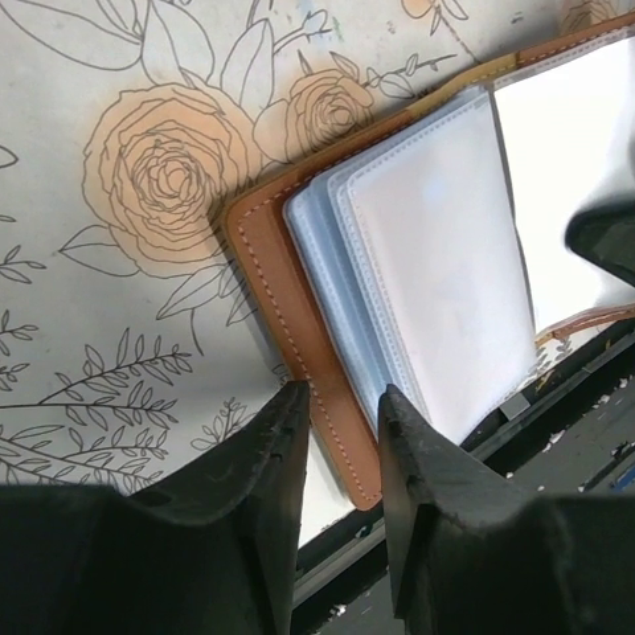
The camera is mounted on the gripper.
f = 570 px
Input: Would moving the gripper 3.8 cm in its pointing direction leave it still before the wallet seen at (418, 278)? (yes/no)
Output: No.
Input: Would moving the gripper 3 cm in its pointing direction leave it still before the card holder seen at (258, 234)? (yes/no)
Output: No.
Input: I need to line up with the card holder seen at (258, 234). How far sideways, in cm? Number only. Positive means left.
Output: +1.9
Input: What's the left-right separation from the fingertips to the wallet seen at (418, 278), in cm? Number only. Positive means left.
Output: -2.0
